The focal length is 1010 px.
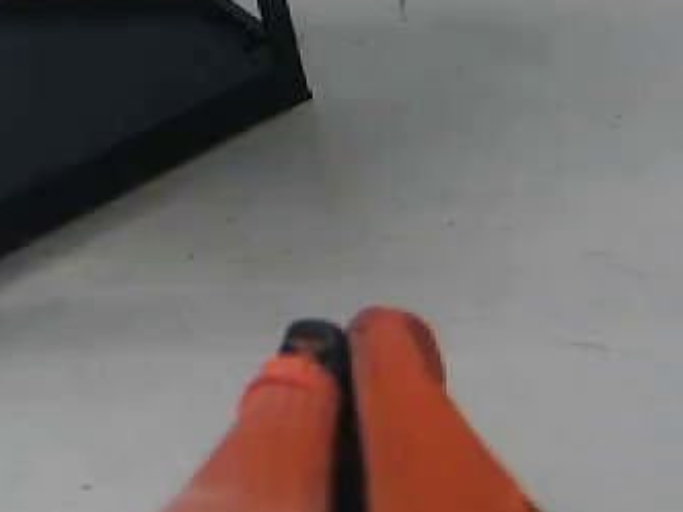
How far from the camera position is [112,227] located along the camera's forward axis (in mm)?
425

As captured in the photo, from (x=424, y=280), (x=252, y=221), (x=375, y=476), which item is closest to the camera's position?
(x=375, y=476)

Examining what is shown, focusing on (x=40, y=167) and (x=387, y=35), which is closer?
(x=40, y=167)

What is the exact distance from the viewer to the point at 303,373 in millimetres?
100

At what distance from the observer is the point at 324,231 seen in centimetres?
39.9

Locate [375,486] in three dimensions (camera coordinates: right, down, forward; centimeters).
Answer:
(0.3, 1.8, 8.5)

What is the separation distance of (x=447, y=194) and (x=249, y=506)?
1.077 feet

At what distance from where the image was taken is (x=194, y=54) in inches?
19.12

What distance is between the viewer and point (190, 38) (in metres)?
0.499

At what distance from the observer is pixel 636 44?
452 mm

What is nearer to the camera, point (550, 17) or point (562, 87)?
point (562, 87)

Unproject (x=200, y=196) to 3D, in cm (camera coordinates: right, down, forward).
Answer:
(-6.0, -2.5, 43.0)

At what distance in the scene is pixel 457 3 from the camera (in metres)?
0.507

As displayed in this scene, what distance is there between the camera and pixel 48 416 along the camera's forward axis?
35.8 centimetres

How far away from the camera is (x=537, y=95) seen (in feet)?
1.434

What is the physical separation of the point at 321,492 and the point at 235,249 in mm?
321

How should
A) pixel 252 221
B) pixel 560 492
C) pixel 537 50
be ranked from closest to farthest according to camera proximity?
pixel 560 492 < pixel 252 221 < pixel 537 50

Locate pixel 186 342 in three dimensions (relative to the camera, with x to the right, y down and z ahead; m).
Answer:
(-0.055, 0.030, 0.370)

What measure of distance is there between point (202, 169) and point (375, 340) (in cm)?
34.5

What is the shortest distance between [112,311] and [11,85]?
17.2cm

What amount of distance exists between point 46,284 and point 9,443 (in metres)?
0.075
